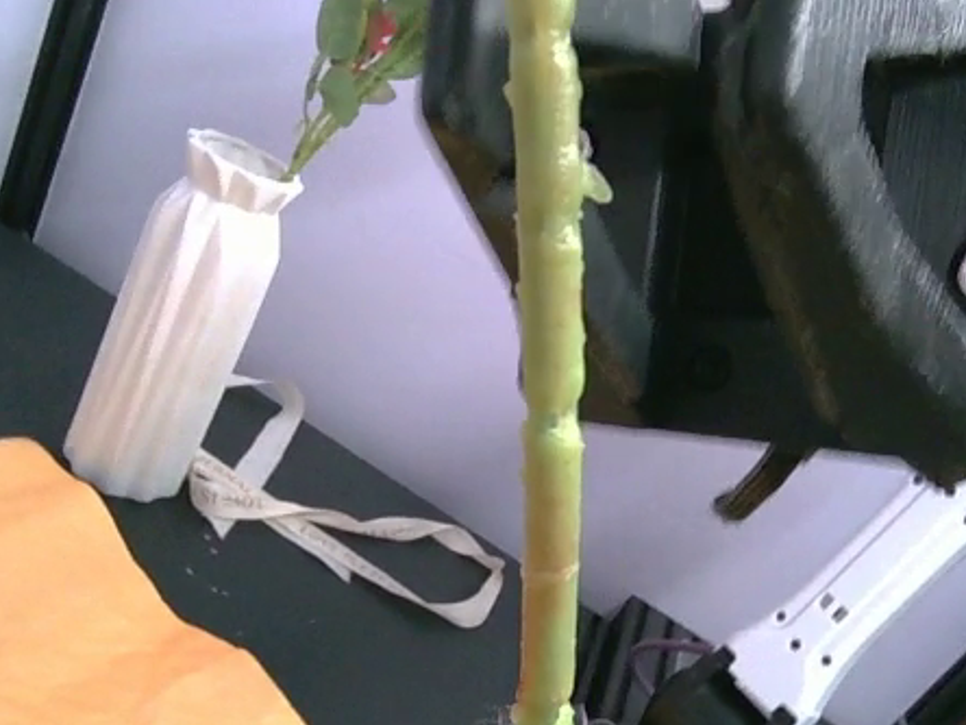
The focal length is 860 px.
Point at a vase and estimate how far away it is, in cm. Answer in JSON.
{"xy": [203, 266], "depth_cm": 50.1}
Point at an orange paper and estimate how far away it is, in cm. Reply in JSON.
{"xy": [29, 702], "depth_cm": 41.4}
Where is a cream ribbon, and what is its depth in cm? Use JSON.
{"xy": [227, 495], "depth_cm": 62.3}
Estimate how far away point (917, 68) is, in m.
0.104
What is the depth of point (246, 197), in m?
0.493
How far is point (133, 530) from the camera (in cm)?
55.6
